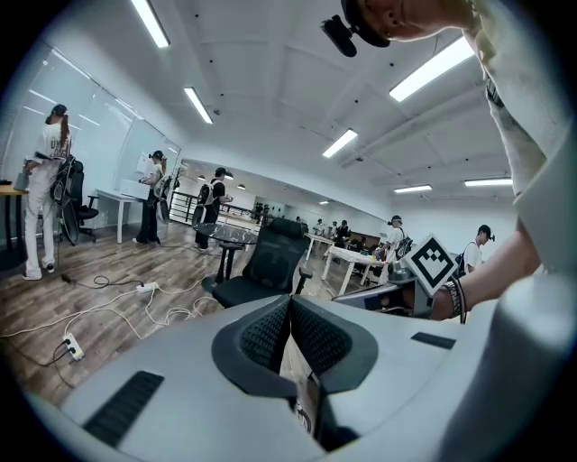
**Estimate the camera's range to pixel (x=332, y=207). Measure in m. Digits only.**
6.653

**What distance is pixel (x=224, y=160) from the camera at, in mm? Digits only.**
4423

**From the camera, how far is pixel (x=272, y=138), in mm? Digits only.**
4620

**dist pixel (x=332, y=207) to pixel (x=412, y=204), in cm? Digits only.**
385.0

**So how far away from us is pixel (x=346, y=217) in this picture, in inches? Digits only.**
267.2

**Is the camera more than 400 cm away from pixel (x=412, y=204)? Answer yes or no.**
yes

